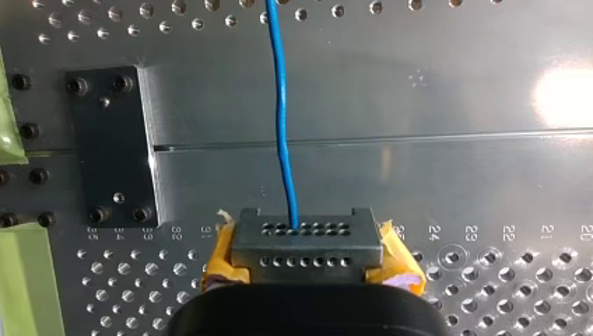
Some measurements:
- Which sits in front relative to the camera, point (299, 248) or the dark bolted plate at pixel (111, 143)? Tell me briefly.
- Point (299, 248) is in front.
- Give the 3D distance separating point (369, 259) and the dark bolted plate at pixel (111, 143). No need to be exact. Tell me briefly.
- About 21 cm.
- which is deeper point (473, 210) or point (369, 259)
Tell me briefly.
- The farther one is point (473, 210).
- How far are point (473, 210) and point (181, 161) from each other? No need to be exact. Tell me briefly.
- The distance is about 18 cm.
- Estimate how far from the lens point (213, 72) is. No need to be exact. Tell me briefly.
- It's about 25 cm away.
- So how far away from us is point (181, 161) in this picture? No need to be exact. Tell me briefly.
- I'd estimate 26 cm.
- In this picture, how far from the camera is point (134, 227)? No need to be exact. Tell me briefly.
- Close to 27 cm.
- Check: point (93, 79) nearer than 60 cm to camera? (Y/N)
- Y.
